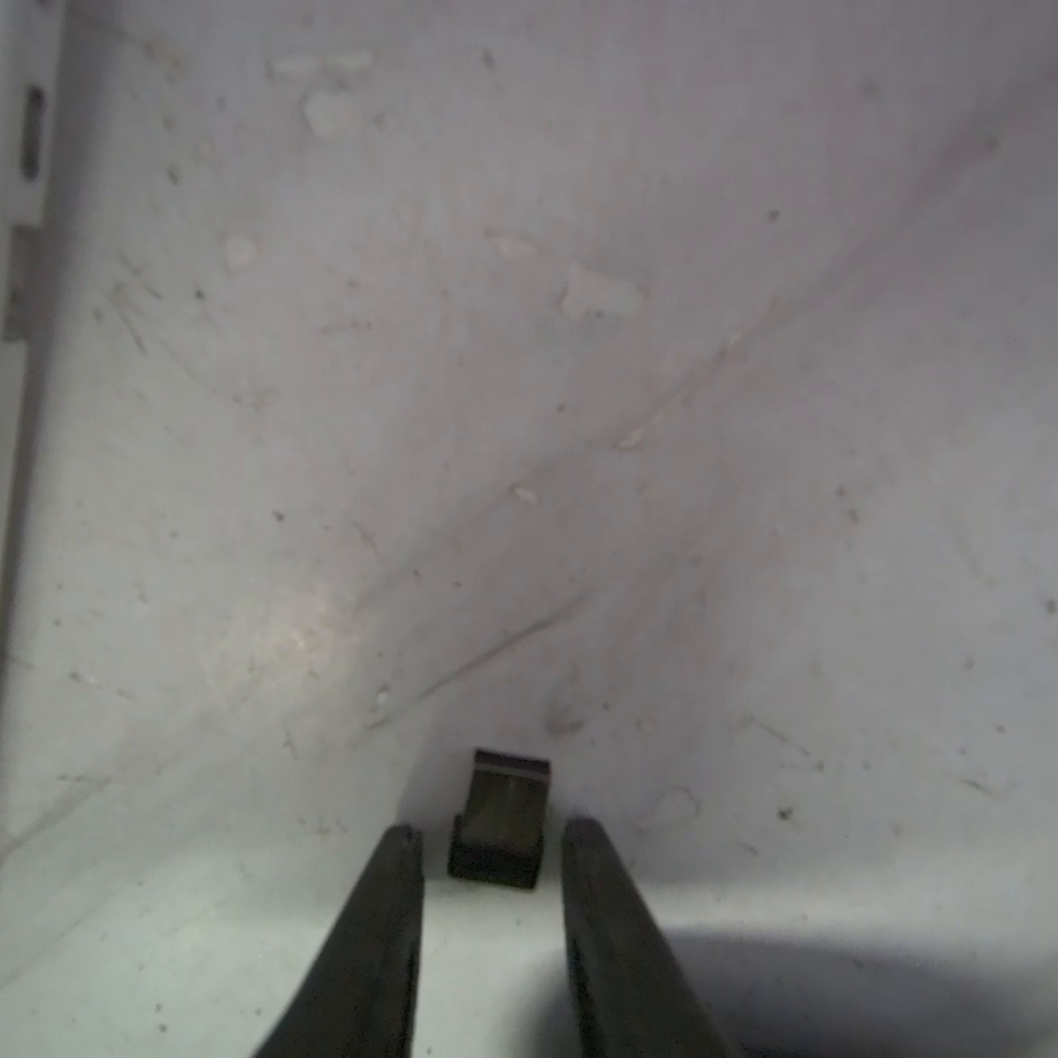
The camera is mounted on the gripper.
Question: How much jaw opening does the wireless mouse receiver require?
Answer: around 0.5 in

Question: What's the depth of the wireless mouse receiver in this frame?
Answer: around 3.7 in

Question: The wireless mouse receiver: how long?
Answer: around 0.8 in

